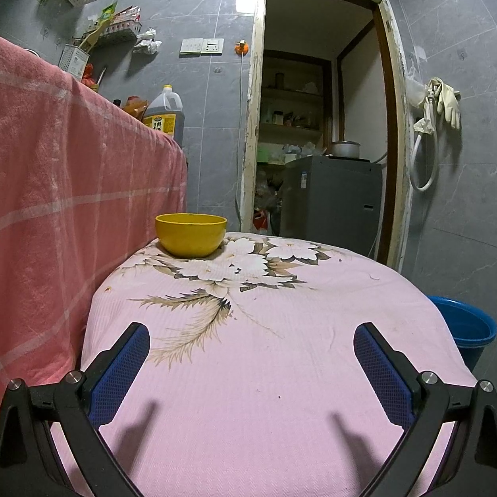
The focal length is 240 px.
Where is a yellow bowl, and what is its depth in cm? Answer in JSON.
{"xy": [189, 235], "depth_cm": 40.1}
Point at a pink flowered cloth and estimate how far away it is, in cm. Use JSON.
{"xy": [251, 400], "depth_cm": 13.5}
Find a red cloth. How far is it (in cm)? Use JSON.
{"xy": [50, 185], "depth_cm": 15.2}
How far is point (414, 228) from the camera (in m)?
0.950
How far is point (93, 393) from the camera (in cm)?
5.8
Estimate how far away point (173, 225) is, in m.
0.392
